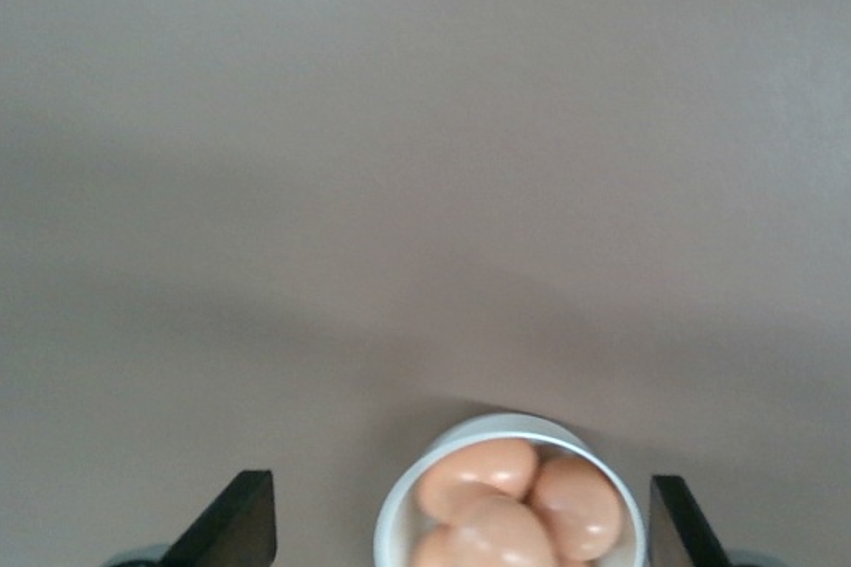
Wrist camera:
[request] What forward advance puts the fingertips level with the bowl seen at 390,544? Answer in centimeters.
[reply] 11.9
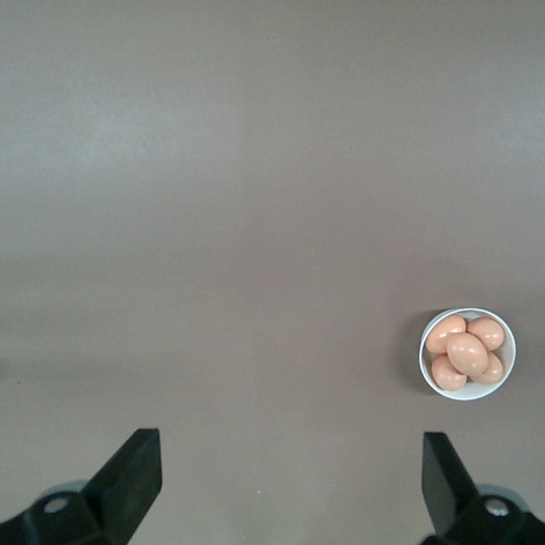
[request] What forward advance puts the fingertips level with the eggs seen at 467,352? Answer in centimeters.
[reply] 34.9
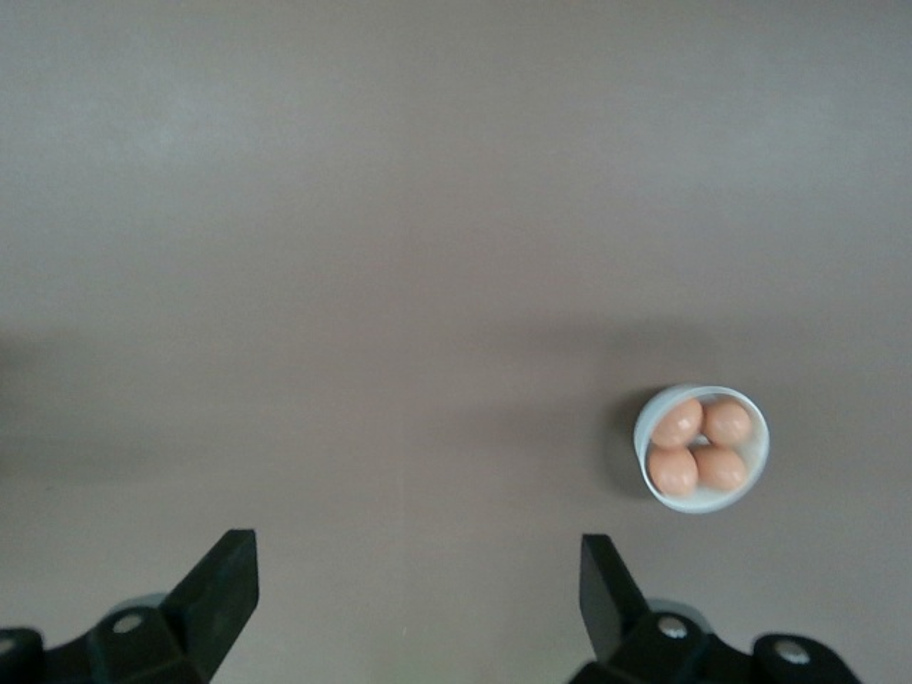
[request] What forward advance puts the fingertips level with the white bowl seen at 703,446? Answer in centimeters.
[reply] 34.1
